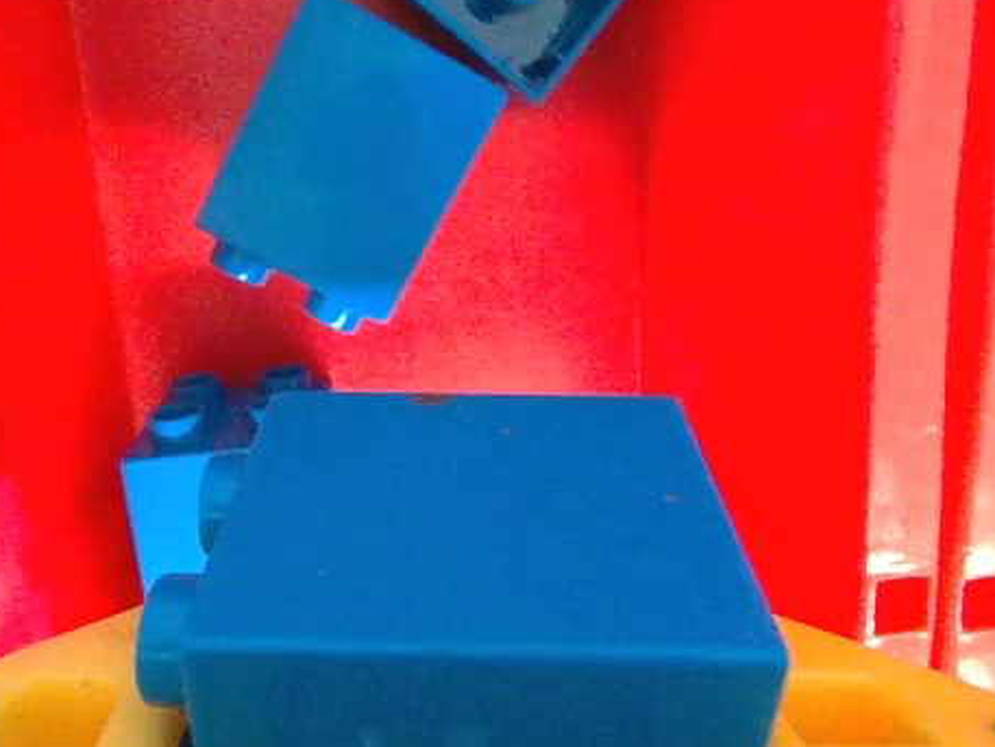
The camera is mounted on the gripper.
In the end effector's own frame, reaching the blue lego near (469, 626) takes a move of 1 millimetre right, 30 millimetres up and 27 millimetres back.
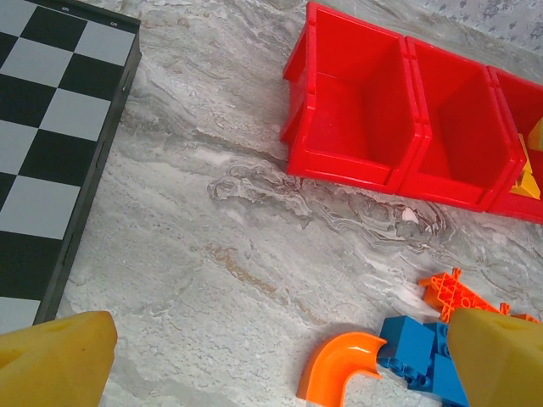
In the end effector's own frame, reaching the arch near (339, 365) takes a move of 51 millimetres right, 167 millimetres down and 122 millimetres forward.
